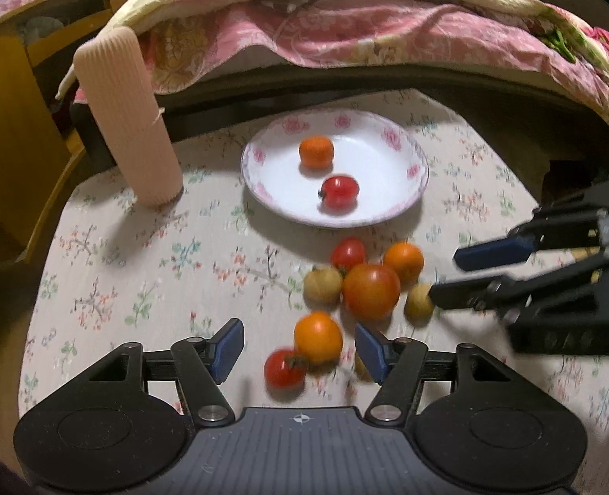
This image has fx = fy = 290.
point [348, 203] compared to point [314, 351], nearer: point [314, 351]
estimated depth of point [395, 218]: 266 mm
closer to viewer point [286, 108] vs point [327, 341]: point [327, 341]
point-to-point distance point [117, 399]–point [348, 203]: 237 mm
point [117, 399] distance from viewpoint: 54 mm
